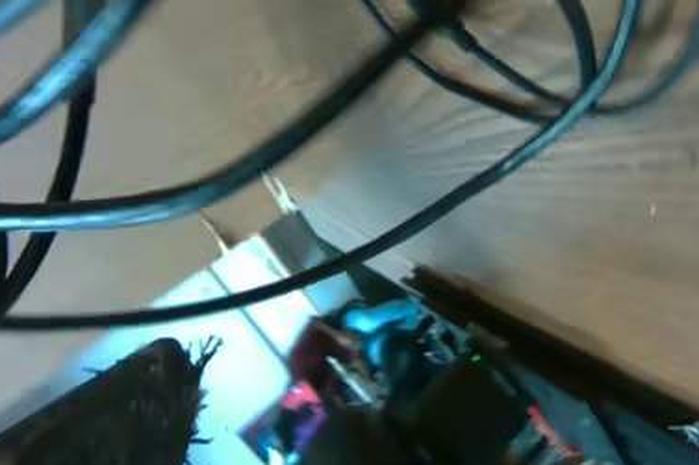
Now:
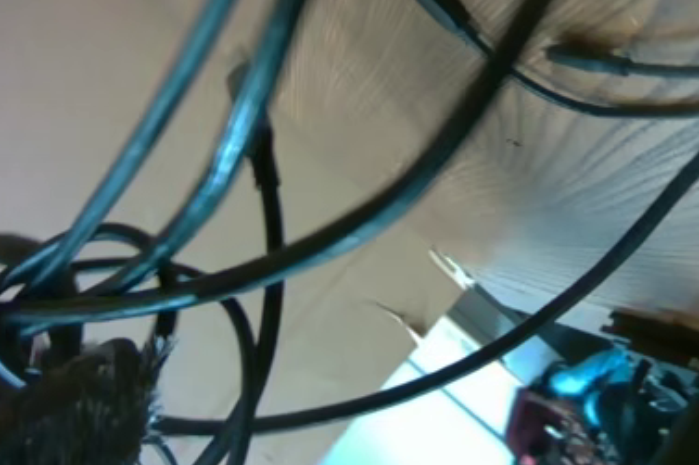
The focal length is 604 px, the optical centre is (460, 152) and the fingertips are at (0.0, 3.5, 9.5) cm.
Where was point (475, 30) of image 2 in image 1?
out of view
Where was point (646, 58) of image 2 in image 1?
[506, 58]
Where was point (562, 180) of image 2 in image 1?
[402, 140]
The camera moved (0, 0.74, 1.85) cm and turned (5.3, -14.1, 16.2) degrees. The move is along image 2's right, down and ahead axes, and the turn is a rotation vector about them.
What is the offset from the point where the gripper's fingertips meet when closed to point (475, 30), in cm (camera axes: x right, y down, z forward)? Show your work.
Match in image 1: out of view, so can't triangulate
Depth by eye ≈ 27.1 cm
Right of the camera = (x − centre x) × depth / focal length = (475 − 460) × 27.1 / 604 = 0.7 cm
Down from the camera = (y − centre y) × depth / focal length = (30 − 152) × 27.1 / 604 = -5.5 cm
Offset = (right, down, depth) − fingertips = (0.7, -5.5, 27.1) − (0.0, 3.5, 9.5) = (0.7, -9.0, 17.6) cm
Between the fingers? no
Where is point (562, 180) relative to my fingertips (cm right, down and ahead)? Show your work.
Match in image 1: (402, 140)
Lens distortion: small
Without the rotation = (402, 140) rotated by (-5.3, 14.1, -16.2) degrees = (557, 191)
Parallax in y = 191 − 180 = 11 px
Pixels from centre = 191 − 152 = 39 px
Depth = (focal length × move down − pixels from centre × move ahead) / parallax = (604 × 0.74 − 39 × 1.85) / 11 = (446.96 − 72.15) / 11 = 374.81 / 11 = 34.1 cm
Right of the camera = (x − centre x) × depth / focal length = (562 − 460) × 34.1 / 604 = 5.8 cm
Down from the camera = (y − centre y) × depth / focal length = (180 − 152) × 34.1 / 604 = 1.6 cm
Offset = (right, down, depth) − fingertips = (5.8, 1.6, 34.1) − (0.0, 3.5, 9.5) = (5.8, -1.9, 24.6) cm
Between the fingers? no
